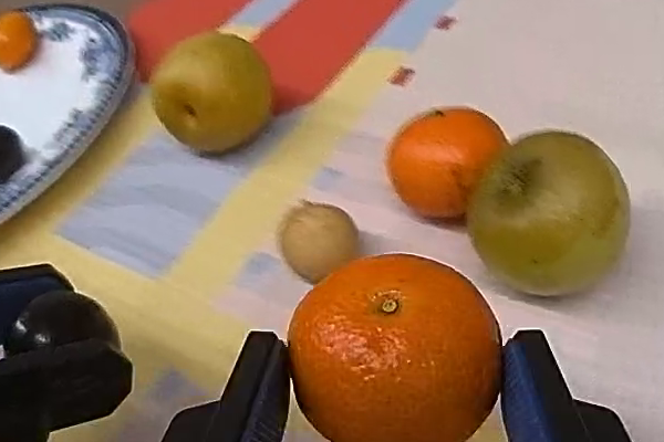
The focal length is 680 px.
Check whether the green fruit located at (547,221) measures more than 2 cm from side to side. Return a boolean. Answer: true
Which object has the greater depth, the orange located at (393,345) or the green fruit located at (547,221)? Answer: green fruit
